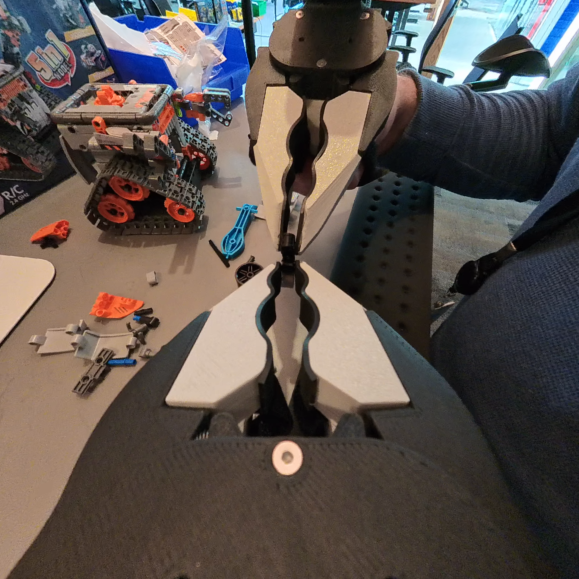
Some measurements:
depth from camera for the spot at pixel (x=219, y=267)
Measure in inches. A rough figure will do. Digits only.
11
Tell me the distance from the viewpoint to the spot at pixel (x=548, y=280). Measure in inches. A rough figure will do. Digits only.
6
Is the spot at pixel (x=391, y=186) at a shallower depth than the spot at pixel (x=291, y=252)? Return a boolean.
False
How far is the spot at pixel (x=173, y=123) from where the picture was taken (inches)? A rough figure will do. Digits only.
11
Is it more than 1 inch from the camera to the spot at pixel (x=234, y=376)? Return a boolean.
True
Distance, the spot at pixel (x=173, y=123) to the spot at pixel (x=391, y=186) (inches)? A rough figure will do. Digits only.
11
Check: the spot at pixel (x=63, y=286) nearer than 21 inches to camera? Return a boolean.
True
